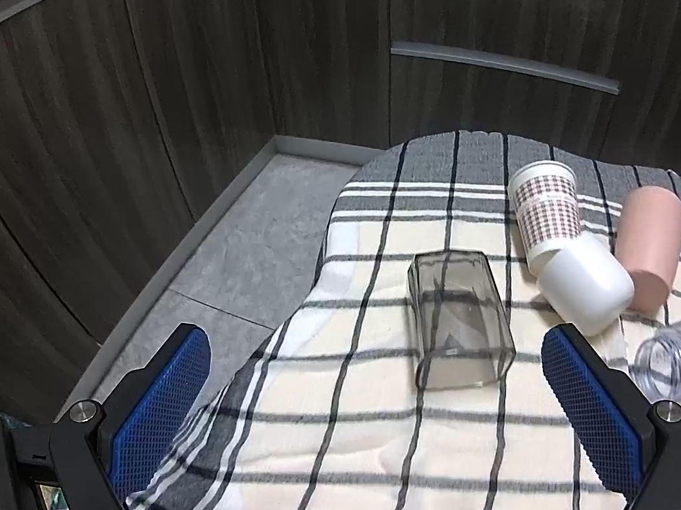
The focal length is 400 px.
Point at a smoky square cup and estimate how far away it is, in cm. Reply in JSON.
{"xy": [460, 320], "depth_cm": 26.3}
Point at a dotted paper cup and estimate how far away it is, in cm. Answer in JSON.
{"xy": [545, 209], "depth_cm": 33.6}
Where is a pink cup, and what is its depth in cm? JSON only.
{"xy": [649, 250], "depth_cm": 29.0}
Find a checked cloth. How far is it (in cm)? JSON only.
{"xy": [381, 489], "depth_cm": 21.6}
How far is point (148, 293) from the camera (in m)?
0.841
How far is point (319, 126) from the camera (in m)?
1.220
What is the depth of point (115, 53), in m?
0.602
